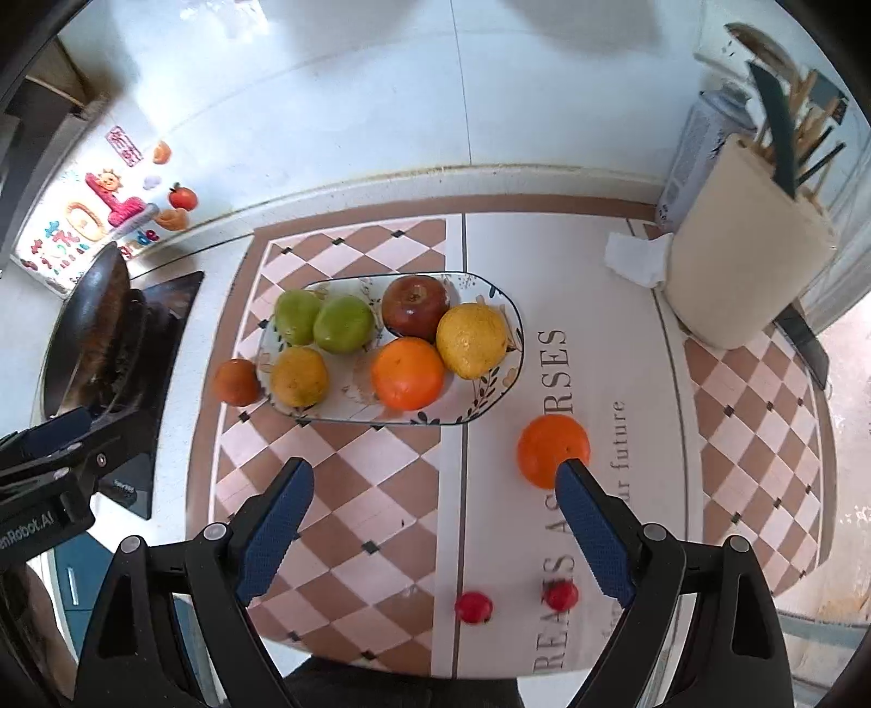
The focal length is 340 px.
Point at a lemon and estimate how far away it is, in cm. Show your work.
Pixel: (470, 341)
Edges: (456, 306), (491, 370)
Apparent size = sqrt((491 - 456)^2 + (370 - 306)^2) = 73 px
Actual size: about 6.0 cm
Depth = focal length * actual size / apparent size = 340 * 6.0 / 73 = 27.9 cm
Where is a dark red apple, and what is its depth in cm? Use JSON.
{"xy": [416, 305], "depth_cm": 28.7}
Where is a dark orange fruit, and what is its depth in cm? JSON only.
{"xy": [235, 382], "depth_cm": 30.9}
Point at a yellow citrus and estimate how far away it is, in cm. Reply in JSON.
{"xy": [298, 377], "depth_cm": 28.7}
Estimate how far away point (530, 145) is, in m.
0.333
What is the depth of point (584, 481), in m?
0.092
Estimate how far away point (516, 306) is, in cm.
34.2
